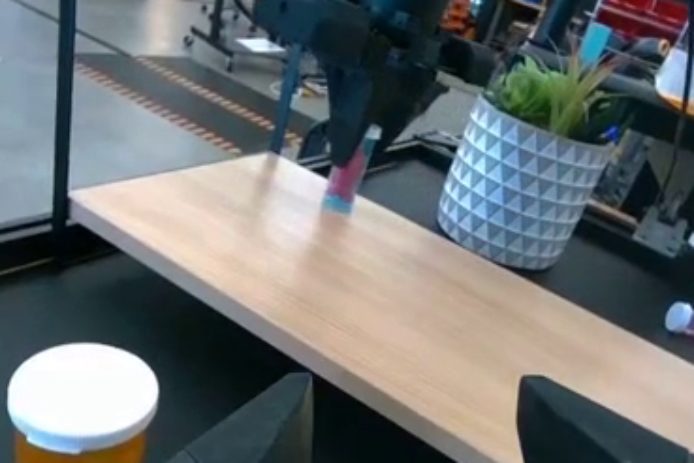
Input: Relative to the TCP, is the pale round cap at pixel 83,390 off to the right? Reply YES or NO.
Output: NO
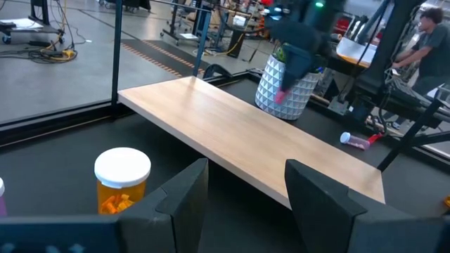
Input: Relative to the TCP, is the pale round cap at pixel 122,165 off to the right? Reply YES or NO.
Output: NO
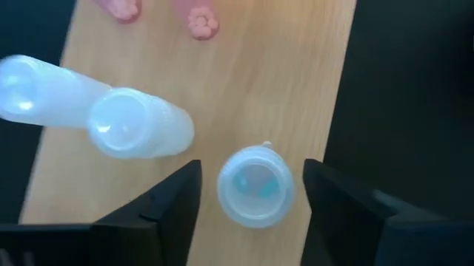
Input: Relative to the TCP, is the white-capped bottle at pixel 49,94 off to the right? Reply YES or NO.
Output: NO
